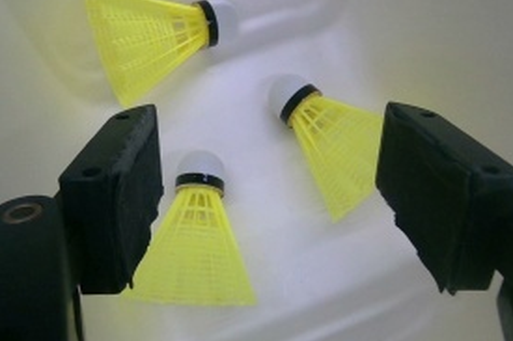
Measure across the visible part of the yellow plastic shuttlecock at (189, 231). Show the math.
True span ≈ 7.7 cm
Endpoints: (189, 155), (189, 302)
Span in the image = 302 - 155 = 147 px
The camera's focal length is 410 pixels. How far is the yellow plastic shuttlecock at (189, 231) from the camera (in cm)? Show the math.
Distance = focal length * true span / span in the image = 410 * 7.7 / 147 = 21.5 cm
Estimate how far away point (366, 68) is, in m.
0.24
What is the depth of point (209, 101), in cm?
24.2
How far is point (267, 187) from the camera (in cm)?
23.6
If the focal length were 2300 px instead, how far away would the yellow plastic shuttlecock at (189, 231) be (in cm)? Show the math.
Distance = focal length * true span / span in the image = 2300 * 7.7 / 147 = 120.5 cm
